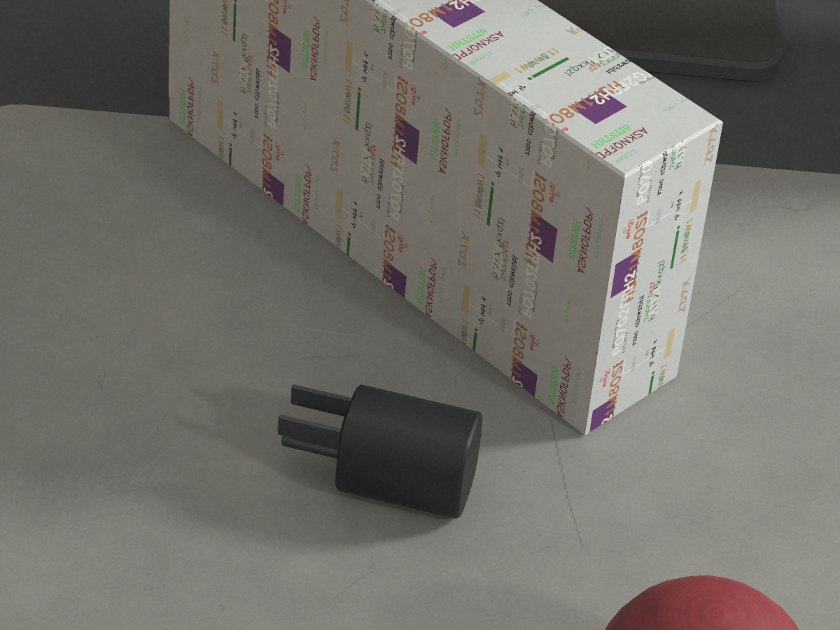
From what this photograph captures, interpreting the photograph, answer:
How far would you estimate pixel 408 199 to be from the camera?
810mm

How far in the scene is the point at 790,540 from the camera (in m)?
0.77

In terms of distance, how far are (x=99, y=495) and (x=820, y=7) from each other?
340 mm

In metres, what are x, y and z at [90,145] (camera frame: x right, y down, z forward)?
(-0.104, -0.053, 0.878)

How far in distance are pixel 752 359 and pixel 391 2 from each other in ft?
0.50

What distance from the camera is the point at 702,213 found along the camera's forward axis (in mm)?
773

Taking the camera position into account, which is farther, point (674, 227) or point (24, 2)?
point (24, 2)

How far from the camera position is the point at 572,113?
75.0 centimetres

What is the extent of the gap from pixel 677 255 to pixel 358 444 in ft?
0.34

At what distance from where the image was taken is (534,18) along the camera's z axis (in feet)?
2.56

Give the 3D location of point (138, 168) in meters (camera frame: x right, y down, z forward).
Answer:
(-0.088, -0.046, 0.872)

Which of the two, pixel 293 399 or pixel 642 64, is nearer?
pixel 293 399

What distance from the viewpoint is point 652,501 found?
77.8 centimetres

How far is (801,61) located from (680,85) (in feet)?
0.15

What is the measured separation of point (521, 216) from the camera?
2.535 feet

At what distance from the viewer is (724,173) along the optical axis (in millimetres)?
891

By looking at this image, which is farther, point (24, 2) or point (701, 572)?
point (24, 2)
